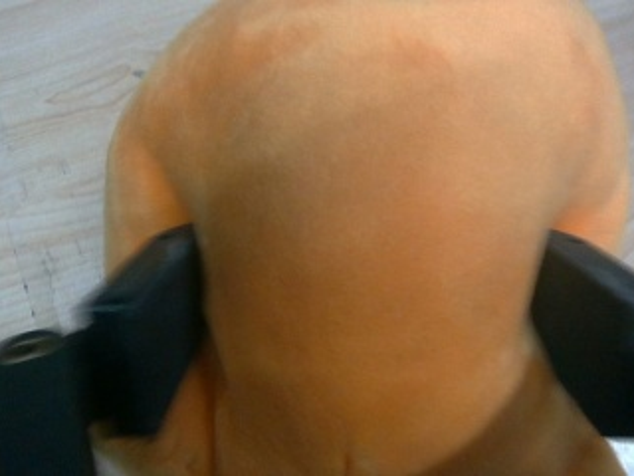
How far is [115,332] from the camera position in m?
0.064

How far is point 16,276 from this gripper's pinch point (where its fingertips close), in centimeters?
12.2

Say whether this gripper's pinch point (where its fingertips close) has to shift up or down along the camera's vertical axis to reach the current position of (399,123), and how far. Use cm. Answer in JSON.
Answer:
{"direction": "up", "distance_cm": 3.2}

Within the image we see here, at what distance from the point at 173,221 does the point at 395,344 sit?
5.9 cm

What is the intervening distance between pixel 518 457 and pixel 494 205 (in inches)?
2.18

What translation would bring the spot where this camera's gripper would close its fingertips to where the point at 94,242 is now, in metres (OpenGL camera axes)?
(-0.092, 0.006, -0.043)

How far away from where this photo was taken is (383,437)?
3.58 inches

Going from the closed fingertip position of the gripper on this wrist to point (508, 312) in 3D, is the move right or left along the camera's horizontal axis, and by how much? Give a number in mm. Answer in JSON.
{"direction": "right", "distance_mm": 30}

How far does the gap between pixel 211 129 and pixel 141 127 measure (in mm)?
24

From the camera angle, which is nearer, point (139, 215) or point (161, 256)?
point (161, 256)

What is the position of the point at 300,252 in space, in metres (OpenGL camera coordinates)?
(-0.003, -0.003, -0.089)

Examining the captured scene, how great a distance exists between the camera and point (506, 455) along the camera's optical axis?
0.304 feet

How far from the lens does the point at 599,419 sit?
0.071 m

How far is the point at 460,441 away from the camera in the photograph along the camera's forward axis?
9.2cm

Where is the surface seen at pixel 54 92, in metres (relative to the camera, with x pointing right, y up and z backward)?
(-0.113, 0.063, -0.186)

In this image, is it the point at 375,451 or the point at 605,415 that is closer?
the point at 605,415

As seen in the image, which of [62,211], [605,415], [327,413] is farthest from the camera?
[62,211]

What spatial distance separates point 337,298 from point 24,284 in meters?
0.122

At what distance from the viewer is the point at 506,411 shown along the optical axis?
0.092 meters

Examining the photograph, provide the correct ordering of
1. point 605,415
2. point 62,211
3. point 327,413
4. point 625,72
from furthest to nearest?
point 625,72
point 62,211
point 327,413
point 605,415

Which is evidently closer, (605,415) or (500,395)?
(605,415)

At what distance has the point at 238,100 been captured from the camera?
0.330ft

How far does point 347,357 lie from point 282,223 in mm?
31

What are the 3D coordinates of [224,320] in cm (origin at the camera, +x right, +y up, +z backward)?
(-2.0, -1.8, -9.6)

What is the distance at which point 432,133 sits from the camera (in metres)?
0.092

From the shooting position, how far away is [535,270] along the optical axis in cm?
9.0
